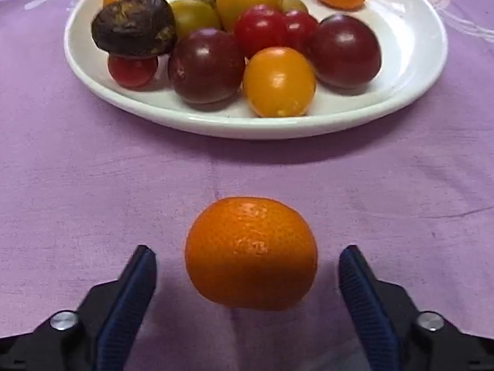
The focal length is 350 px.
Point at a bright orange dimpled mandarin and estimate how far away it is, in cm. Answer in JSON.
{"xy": [249, 248], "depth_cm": 10.1}
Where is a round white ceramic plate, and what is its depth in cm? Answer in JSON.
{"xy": [407, 25], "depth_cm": 22.0}
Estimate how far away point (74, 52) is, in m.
0.176
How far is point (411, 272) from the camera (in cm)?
13.4
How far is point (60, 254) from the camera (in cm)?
13.9
